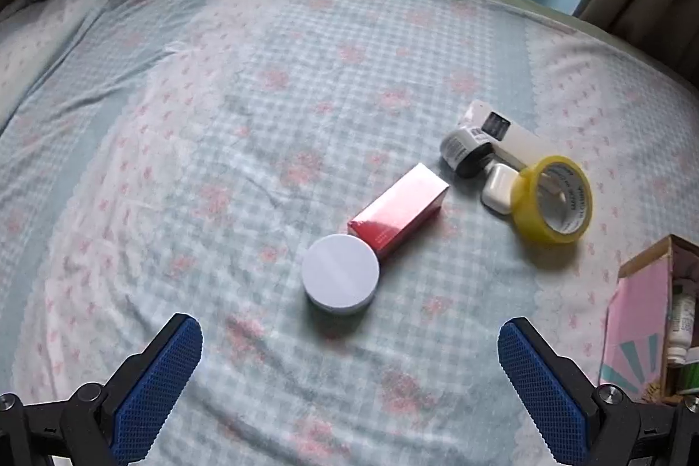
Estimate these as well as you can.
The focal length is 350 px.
Q1. If the robot kept only the left half of the image, would the black-and-white jar at pixel (464, 148) still be visible? Format: JSON
A1. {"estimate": "no"}

Q2. Numbering them 1 and 2 from the left in this photo, which gets number 1, the white remote or the white round jar at pixel (341, 274)? Format: JSON
A2. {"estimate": "the white round jar"}

Q3. Picture this frame reflected across its horizontal center line. On which side of the white round jar at pixel (341, 274), left or right, does the yellow tape roll land? Format: JSON
A3. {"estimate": "right"}

